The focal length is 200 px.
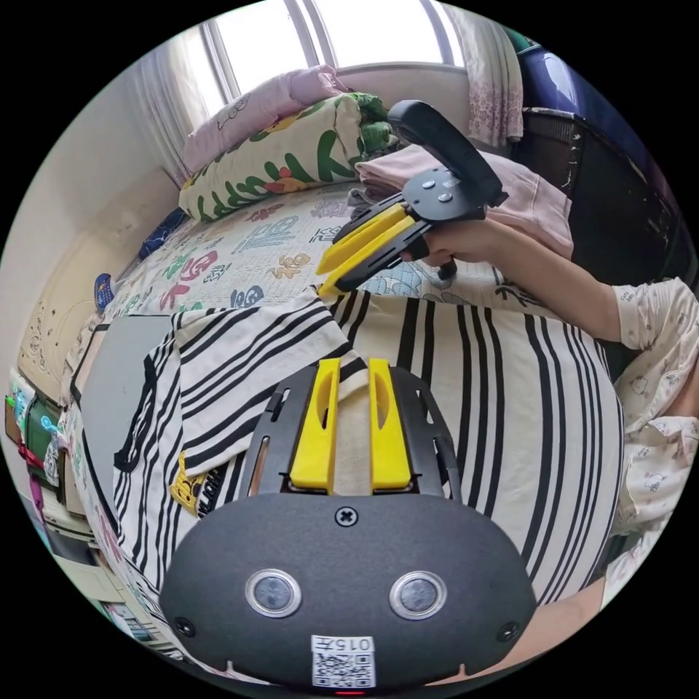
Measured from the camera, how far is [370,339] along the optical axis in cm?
27.5

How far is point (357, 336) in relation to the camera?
11.11 inches

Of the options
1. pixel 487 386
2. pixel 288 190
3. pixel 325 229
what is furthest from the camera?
pixel 288 190

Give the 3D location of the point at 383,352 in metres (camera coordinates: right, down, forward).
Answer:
(0.038, -0.006, 0.260)

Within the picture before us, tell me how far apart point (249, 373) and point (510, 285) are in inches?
19.03

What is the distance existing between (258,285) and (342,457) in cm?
39.6

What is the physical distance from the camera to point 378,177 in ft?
1.234

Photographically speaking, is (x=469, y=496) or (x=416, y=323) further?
(x=416, y=323)

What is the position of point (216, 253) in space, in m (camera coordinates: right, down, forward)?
(-0.493, -0.375, 0.581)

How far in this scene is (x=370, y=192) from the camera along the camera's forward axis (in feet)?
1.358

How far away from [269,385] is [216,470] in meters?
0.149

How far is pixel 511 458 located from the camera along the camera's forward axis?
0.171 metres

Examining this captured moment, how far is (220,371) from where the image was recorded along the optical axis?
0.303 metres

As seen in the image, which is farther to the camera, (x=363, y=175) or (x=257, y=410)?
(x=363, y=175)

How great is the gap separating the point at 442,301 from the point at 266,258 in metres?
0.435

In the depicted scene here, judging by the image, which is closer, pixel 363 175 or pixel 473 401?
pixel 473 401

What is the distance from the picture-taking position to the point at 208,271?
1.684 ft

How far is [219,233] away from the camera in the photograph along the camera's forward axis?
721 millimetres

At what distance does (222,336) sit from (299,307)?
16.7cm

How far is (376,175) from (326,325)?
1.349 ft

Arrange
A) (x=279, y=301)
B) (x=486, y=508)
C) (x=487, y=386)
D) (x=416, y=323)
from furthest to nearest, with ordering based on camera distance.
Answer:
(x=279, y=301) > (x=416, y=323) > (x=487, y=386) > (x=486, y=508)

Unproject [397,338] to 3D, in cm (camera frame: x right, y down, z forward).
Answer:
(5.8, -2.5, 26.9)

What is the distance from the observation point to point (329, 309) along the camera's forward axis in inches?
12.59
